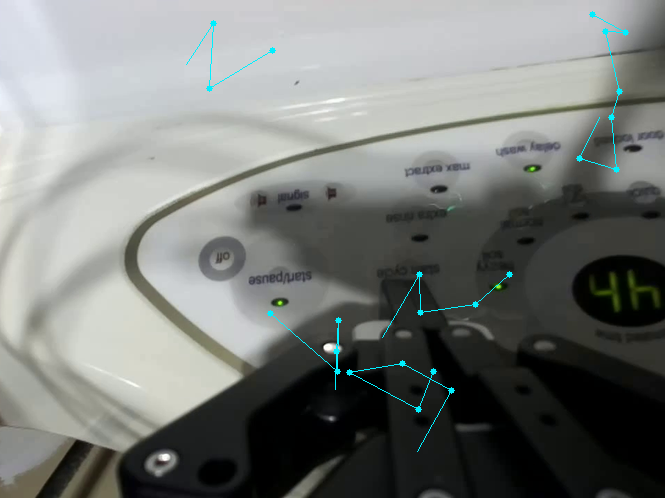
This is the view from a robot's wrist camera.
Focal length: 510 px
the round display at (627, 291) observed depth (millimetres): 172
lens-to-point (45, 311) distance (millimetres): 192
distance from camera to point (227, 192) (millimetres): 205
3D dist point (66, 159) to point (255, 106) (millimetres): 88
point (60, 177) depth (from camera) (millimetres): 218
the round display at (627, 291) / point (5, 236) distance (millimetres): 237
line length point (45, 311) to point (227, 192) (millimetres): 84
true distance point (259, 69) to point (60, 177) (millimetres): 99
